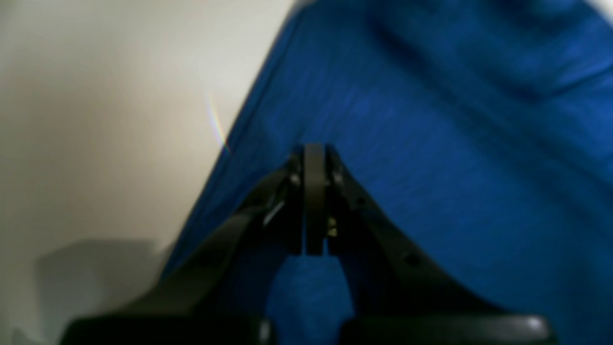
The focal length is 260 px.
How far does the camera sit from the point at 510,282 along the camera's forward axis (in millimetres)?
162

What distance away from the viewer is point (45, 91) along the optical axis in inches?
5.10

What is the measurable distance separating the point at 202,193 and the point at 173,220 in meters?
0.018

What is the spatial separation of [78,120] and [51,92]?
0.021 meters

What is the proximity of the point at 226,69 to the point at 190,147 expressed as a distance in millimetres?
52

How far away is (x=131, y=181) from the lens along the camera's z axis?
12.7 cm

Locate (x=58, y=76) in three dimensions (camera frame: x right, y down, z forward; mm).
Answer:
(-131, -51, 132)

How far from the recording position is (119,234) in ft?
0.397

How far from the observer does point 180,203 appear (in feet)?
0.425

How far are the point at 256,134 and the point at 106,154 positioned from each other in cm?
7.5

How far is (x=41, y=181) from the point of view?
119 millimetres

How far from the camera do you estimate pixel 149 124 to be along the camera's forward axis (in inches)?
5.34

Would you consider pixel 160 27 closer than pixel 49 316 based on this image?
No

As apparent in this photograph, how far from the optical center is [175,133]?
5.40 inches

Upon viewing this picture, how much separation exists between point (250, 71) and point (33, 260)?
0.453 ft

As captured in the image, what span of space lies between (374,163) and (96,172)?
0.484ft

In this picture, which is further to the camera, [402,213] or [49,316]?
[402,213]

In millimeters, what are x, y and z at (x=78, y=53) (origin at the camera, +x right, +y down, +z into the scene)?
(-125, -65, 137)

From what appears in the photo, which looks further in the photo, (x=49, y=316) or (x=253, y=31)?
(x=253, y=31)

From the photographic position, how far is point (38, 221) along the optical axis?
0.379ft

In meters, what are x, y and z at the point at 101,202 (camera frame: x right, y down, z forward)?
(-0.100, 0.013, 0.122)
